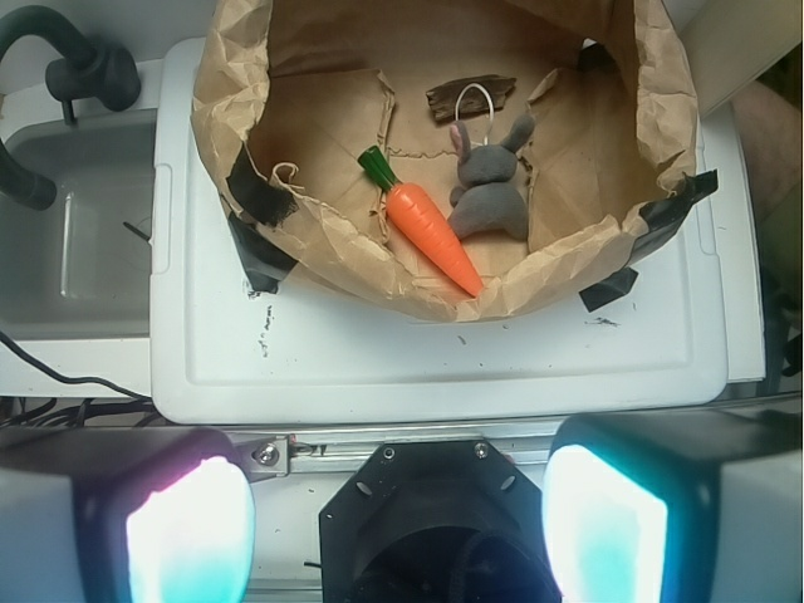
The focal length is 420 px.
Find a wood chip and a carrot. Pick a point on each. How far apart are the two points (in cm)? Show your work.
Wood chip: pixel (472, 97), depth: about 29.5 cm
Carrot: pixel (427, 226), depth: about 27.4 cm
Gap in the image plane: about 10.5 cm
Depth gap = 29.5 - 27.4 = 2.1 cm
Straight-line distance = sqrt(gap in the image plane^2 + depth gap^2) = sqrt(10.5^2 + 2.1^2) = 10.7 cm
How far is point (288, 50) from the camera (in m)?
0.284
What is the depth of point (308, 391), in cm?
28.4
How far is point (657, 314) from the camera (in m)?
0.286
